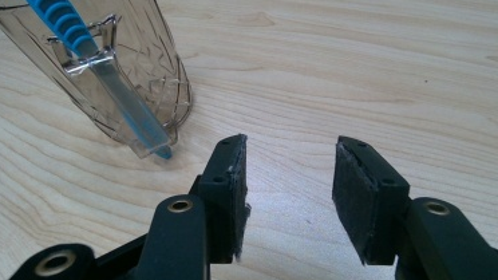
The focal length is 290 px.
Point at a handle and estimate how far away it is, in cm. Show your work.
Pixel: (75, 32)
Edges: (50, 27), (74, 8)
Span in the image = sqrt((74 - 50)^2 + (27 - 8)^2) = 31 px
Physical span ≈ 1.2 cm
Depth = focal length * physical span / span in the image = 290 * 1.2 / 31 = 11.2 cm
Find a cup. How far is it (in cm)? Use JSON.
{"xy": [121, 14], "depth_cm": 13.6}
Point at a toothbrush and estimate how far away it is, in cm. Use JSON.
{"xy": [141, 125], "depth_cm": 15.2}
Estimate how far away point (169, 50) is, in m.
0.176
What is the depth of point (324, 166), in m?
0.172
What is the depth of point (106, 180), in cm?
18.7
